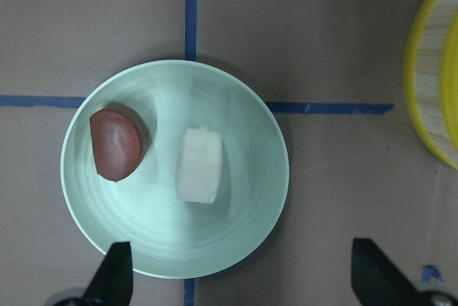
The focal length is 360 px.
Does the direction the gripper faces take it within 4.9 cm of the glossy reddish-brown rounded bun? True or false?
False.
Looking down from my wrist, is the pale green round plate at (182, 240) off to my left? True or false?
True.
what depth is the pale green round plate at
34.9 cm.
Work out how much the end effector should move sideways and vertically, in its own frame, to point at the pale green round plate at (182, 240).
4.2 cm left; 7.9 cm down.
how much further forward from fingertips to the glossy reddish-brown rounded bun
13.8 cm.
